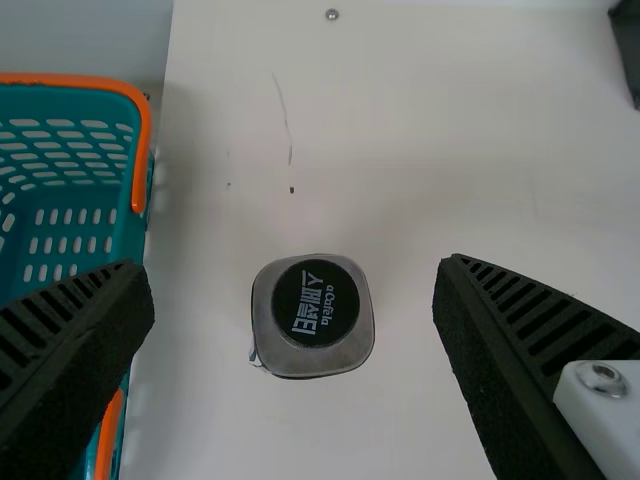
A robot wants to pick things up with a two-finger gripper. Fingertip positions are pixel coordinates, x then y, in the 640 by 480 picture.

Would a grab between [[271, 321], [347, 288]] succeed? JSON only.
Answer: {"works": false, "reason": "too_narrow"}

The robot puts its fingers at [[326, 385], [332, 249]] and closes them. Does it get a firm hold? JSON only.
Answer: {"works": true}

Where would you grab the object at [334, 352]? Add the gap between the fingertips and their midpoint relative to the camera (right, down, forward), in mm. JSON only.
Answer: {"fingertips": [[267, 251], [332, 388]], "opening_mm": 74, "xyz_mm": [-11, 41, 194]}

